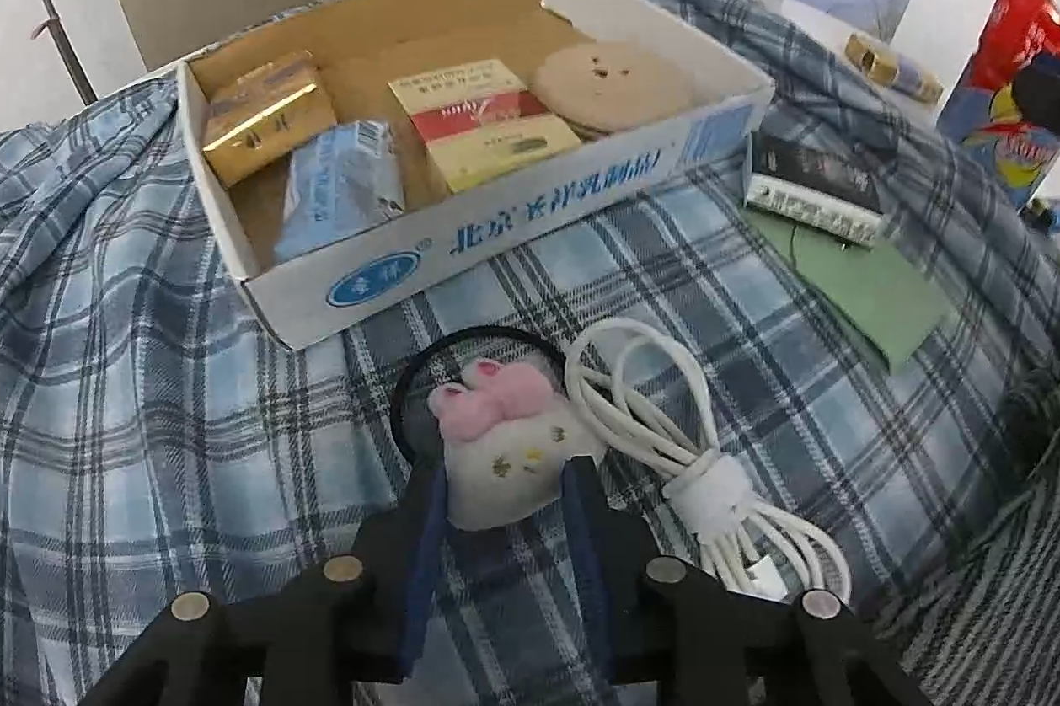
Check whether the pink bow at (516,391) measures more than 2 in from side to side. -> nope
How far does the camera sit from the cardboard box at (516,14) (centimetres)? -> Around 29.4 cm.
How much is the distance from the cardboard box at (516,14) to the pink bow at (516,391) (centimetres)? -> It comes to 27.8 cm.
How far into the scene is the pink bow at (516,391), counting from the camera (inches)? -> About 5.2 in from the camera.
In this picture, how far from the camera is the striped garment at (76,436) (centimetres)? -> Depth: 14.3 cm.
